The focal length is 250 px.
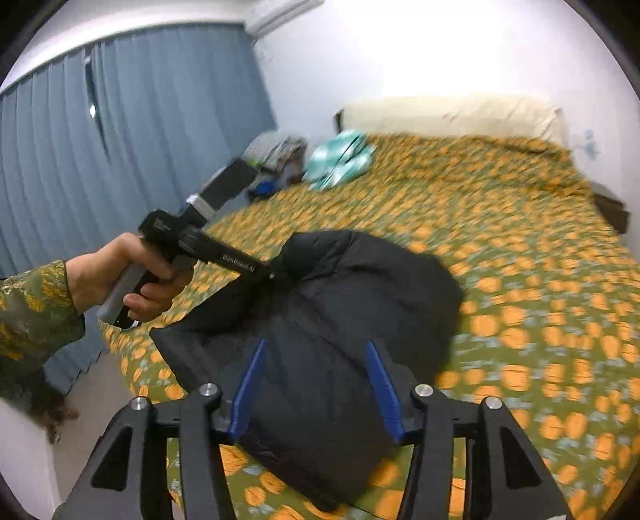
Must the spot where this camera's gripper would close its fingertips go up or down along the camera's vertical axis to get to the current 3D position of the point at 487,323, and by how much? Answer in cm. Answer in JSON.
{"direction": "down", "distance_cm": 4.1}

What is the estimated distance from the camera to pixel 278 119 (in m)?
2.057

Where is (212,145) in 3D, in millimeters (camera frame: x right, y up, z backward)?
(-803, 1033, -1647)

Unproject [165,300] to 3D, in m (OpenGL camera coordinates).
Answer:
(-0.134, -0.022, -0.194)

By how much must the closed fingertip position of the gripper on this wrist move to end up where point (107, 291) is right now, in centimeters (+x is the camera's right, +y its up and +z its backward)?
(-18.4, 2.3, -3.3)

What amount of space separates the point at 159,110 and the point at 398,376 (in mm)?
1995

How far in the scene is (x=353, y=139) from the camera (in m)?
1.346

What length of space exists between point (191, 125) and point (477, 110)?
6.418 ft

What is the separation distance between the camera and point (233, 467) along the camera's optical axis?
0.742 feet

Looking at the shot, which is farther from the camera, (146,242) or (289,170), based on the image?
(289,170)

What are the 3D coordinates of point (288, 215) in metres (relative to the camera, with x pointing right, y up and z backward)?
(-0.108, 0.259, -1.024)

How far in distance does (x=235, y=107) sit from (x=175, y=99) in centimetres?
58.3

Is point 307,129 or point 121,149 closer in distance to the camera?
point 121,149

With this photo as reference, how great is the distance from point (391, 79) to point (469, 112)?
61.8cm

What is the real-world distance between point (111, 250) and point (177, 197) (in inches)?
68.42

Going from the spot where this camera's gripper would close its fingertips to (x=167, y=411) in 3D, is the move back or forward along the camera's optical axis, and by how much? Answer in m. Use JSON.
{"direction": "back", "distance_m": 0.068}

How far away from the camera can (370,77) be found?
1.337m

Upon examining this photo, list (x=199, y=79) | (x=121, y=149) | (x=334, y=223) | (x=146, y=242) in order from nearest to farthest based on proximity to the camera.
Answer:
(x=146, y=242), (x=334, y=223), (x=121, y=149), (x=199, y=79)

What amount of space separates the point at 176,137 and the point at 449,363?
1.980m

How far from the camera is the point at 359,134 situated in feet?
4.401

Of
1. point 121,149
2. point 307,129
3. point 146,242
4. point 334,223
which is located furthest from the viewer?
point 307,129

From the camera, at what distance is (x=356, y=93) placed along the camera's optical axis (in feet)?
4.867

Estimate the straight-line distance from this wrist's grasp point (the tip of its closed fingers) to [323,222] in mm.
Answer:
752

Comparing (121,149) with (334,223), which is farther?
(121,149)

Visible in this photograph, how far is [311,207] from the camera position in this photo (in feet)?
3.398

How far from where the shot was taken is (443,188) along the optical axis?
93.1cm

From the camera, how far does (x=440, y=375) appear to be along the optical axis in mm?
289
